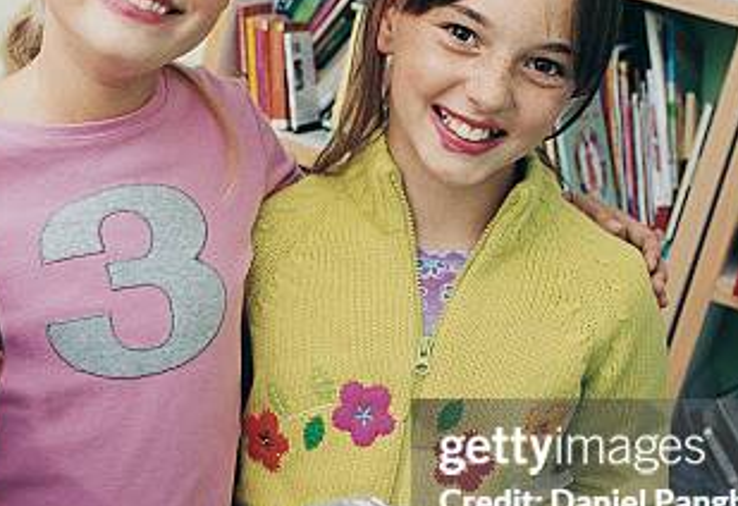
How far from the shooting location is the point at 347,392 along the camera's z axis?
123cm

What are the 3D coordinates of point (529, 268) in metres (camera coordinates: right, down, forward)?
(0.14, 0.01, 1.28)

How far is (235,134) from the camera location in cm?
129

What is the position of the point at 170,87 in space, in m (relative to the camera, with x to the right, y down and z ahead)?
(-0.17, -0.15, 1.25)

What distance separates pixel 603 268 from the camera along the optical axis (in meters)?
1.29

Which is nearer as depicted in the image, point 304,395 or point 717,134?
point 304,395

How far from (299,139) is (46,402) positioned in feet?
3.68

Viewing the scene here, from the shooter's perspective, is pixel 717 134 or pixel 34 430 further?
pixel 717 134

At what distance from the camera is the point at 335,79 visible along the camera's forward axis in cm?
223

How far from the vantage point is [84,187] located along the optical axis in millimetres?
1128

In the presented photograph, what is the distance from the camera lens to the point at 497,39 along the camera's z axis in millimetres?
1200

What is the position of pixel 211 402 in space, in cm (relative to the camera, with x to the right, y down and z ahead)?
(-13, 12, 116)

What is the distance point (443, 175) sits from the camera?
1.23 metres

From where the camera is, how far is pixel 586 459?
130 cm

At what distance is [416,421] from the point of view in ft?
4.03

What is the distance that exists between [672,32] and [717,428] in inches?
23.1

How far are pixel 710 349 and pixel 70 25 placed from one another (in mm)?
1444

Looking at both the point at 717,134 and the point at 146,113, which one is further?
the point at 717,134

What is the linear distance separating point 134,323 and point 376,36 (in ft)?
1.30

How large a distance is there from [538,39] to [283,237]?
0.28 metres

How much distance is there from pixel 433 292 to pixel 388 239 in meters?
0.06
